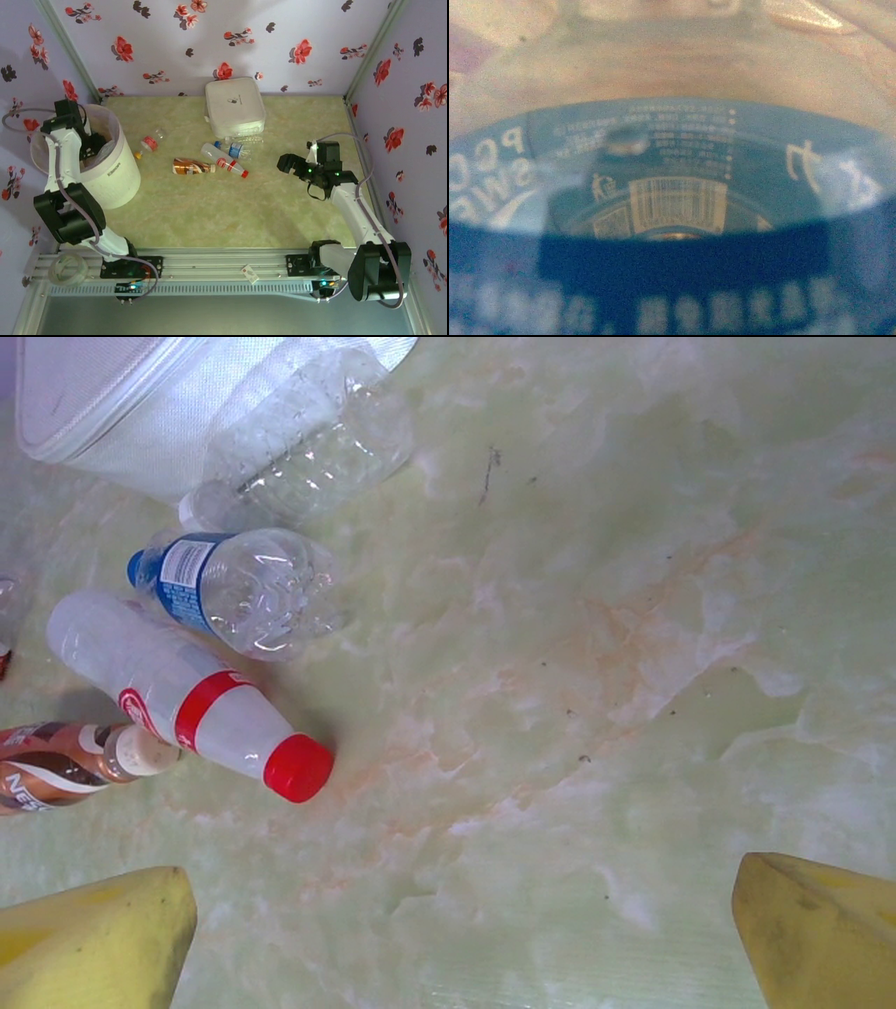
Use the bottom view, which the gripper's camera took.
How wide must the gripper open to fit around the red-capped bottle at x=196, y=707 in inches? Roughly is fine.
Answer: 2
